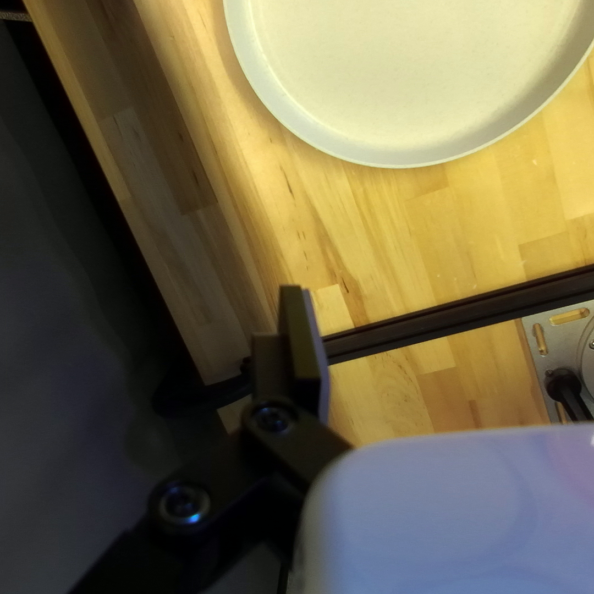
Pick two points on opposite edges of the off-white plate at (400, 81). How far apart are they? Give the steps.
Physical span ≈ 21.4 cm
Edge pixels: (251, 83), (564, 83)
Span in the image = 564 − 251 = 313 px
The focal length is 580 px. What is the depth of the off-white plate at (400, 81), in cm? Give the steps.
Distance = focal length × physical span / span in the image = 580 × 21.4 / 313 = 39.7 cm
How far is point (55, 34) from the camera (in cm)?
45.6
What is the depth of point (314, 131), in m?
0.438
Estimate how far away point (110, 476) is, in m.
0.554
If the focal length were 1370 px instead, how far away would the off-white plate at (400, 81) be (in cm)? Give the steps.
Distance = focal length × physical span / span in the image = 1370 × 21.4 / 313 = 93.7 cm
